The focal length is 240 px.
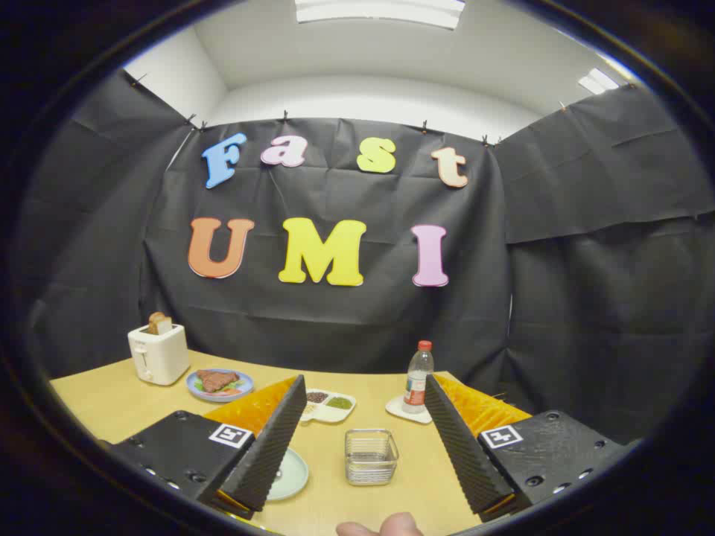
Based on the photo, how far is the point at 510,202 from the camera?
1021 mm

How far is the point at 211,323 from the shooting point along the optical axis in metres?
0.868

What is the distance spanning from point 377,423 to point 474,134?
1.791 meters

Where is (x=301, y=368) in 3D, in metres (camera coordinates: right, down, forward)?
(-0.237, 0.470, 0.885)

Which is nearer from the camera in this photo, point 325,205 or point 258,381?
point 258,381

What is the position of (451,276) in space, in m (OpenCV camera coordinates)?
(0.422, 0.043, 1.023)

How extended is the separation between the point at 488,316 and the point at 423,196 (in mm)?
727

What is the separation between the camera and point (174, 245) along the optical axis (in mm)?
897

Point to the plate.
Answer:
(289,475)

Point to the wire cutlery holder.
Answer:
(372, 455)

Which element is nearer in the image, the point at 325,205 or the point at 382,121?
the point at 325,205

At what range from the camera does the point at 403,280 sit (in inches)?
39.38

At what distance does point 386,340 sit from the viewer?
3.113ft

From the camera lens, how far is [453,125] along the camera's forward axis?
123.0 cm

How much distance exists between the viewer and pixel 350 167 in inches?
42.73

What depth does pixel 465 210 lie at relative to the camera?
1056mm

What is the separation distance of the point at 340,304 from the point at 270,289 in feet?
0.971

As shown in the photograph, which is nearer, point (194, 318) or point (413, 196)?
point (194, 318)

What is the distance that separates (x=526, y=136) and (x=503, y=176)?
33.1 cm
